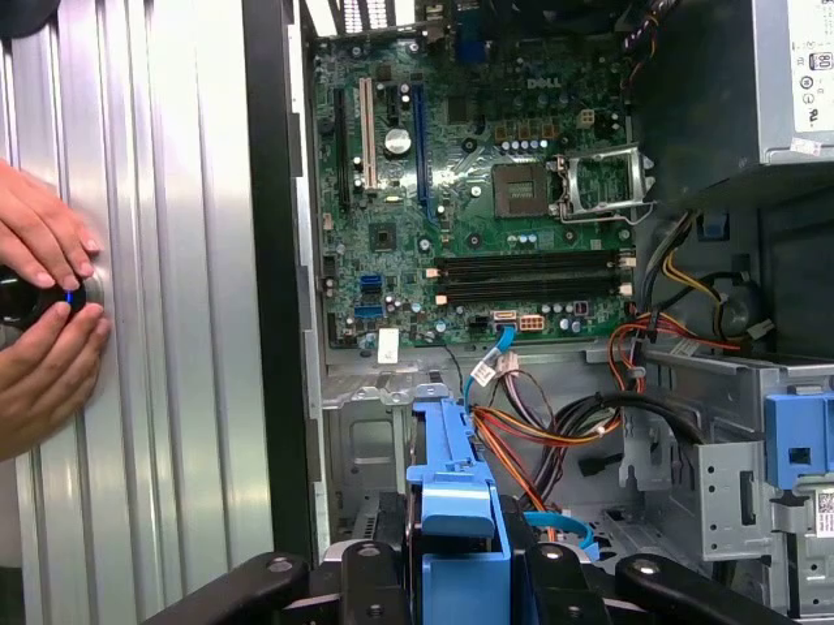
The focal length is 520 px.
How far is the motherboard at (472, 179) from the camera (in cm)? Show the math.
True span ≈ 22.1 cm
Endpoints: (469, 60), (478, 340)
Span in pixels = sqrt((478 - 469)^2 + (340 - 60)^2) = 280 px
Distance from the camera = focal length * true span / span in pixels = 520 * 22.1 / 280 = 41.0 cm
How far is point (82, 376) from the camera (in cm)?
40.5
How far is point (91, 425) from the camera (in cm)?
42.6
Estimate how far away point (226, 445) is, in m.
0.428
